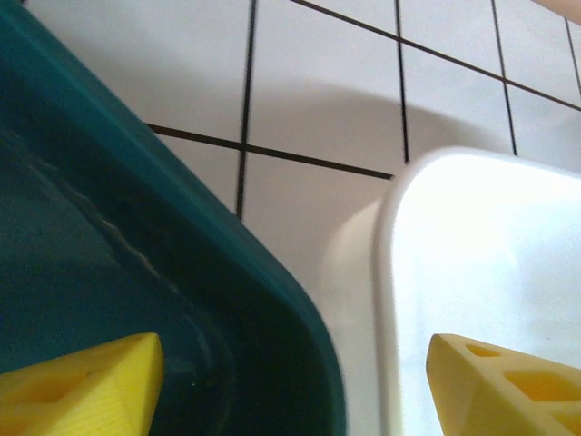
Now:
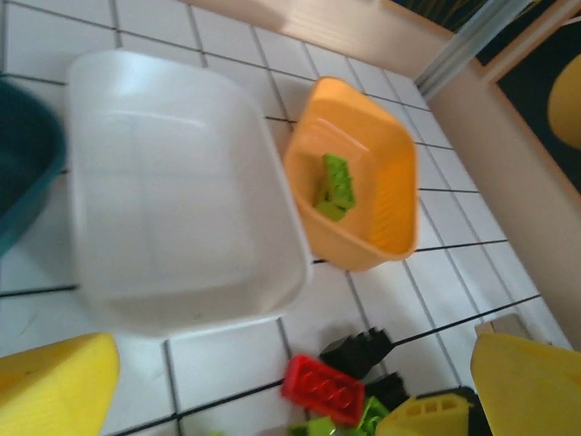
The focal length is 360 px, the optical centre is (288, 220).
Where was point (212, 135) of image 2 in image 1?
[523, 272]
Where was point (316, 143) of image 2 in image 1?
out of view
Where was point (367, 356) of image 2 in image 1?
out of view
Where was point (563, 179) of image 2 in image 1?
out of view
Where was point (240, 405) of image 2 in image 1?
out of view
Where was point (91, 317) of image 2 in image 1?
out of view
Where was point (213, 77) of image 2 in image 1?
out of view
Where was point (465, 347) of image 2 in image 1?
out of view
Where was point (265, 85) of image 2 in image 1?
out of view
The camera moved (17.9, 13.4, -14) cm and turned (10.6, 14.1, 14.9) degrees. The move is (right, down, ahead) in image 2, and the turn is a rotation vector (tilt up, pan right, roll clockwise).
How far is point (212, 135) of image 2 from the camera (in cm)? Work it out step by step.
Same point in image 1: (523, 272)
Lens distortion: small
Corrected for the turn = (523, 272) rotated by (-10.6, -14.1, -14.9) degrees = (430, 285)
Parallax in x = 430 − 212 = 218 px
Pixels from centre = 430 − 288 = 142 px
Depth = (focal length × move right − pixels from centre × move ahead) / parallax = (360 × 17.9 − 142 × (-14)) / 218 = (6444 − (-1988)) / 218 = 8432 / 218 = 38.7 cm
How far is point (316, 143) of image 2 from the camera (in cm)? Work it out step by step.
Same point in image 1: out of view, so can't triangulate
Estimated depth ≈ 47.6 cm
